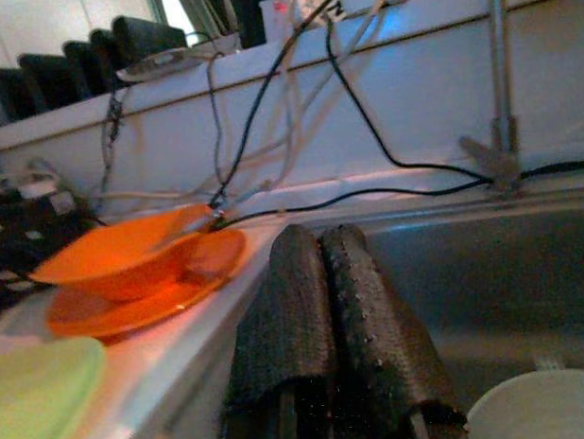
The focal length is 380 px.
**Question:** Is the point at 571,171 less than 20cm away from where the picture was taken? True or false?
**Answer:** false

**Question:** I'd like the distance from the camera to the point at 111,175. Roughly is fine. Tell me briefly.
**Answer:** Looks like 67cm.

**Question:** Could you estimate how far the point at 433,90 is from the camera? Roughly is fine. Tell me briefly.
**Answer:** 46cm or so.

